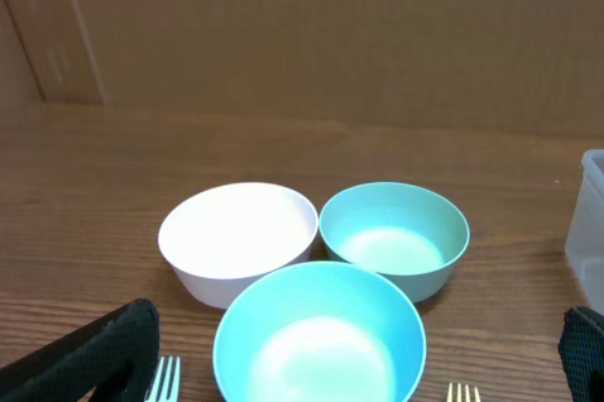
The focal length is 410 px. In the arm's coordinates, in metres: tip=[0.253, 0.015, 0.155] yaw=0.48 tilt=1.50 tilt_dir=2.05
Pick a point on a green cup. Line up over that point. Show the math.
Green cup: at (394, 229)
Where the gripper would land: below the image
Offset right in the image ≈ 0.037 m
Offset up in the image ≈ 0.244 m
Image right, in the arm's axes = (cos(yaw), sin(yaw)) = (cos(0.48), sin(0.48)) = (0.887, 0.462)
Image up, in the arm's axes = (-sin(yaw), cos(yaw)) = (-0.462, 0.887)
Move = offset right * image right + offset up * image up = 0.037 * (0.887, 0.462) + 0.244 * (-0.462, 0.887) = (-0.080, 0.234) m
New position = tip + move = (0.253, 0.015) + (-0.080, 0.234) = (0.173, 0.249) m
Distance to move = sqrt((-0.080)^2 + 0.234^2) = 0.247 m
Lined up to begin with (within 0.02 m)? 0.247 >= 0.02, so no
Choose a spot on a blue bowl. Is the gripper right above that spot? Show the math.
Blue bowl: at (321, 340)
Where the gripper would land: below the image
Offset right in the image ≈ -0.019 m
Offset up in the image ≈ 0.119 m
Image right, in the arm's axes = (cos(yaw), sin(yaw)) = (cos(0.48), sin(0.48)) = (0.887, 0.462)
Image up, in the arm's axes = (-sin(yaw), cos(yaw)) = (-0.462, 0.887)
Move = offset right * image right + offset up * image up = -0.019 * (0.887, 0.462) + 0.119 * (-0.462, 0.887) = (-0.072, 0.097) m
New position = tip + move = (0.253, 0.015) + (-0.072, 0.097) = (0.181, 0.112) m
Distance to move = sqrt((-0.072)^2 + 0.097^2) = 0.121 m
Lined up (within 0.02 m)? 0.121 >= 0.02, so no
